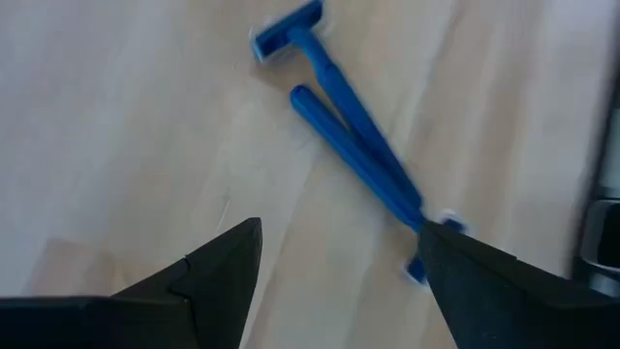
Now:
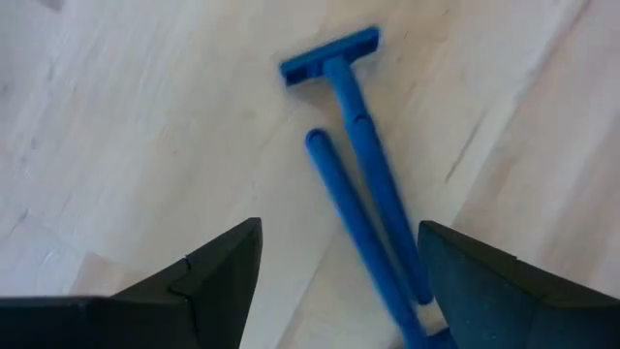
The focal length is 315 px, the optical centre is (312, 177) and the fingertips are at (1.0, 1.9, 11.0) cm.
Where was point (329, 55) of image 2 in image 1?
[292, 24]
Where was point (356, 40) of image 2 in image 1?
[308, 9]
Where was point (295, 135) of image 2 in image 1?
[262, 108]
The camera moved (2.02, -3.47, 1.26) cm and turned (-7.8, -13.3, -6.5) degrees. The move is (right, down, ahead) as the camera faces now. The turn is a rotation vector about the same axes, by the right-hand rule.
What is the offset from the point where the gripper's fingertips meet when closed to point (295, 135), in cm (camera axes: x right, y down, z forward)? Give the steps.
In image 1: (262, 108)
Lens distortion: small
Without the rotation = (262, 108) rotated by (7.8, 13.3, 6.5) degrees = (346, 61)
Shift in y = 61 - 135 = -74 px
Pixels from centre = 61 - 177 = -116 px
Depth = (focal length * move down - pixels from centre * move ahead) / shift = (315 * (-3.47) - (-116) * 1.26) / (-74) = (-1093.05 - (-146.16)) / (-74) = -946.89 / (-74) = 12.8 cm
Right of the camera = (x - centre x) * depth / focal length = (295 - 312) * 12.8 / 315 = -0.7 cm
Down from the camera = (y - centre y) * depth / focal length = (135 - 177) * 12.8 / 315 = -1.7 cm
Offset = (right, down, depth) - fingertips = (-0.7, -1.7, 12.8) - (1.0, 1.9, 11.0) = (-1.7, -3.6, 1.8) cm
Between the fingers? no
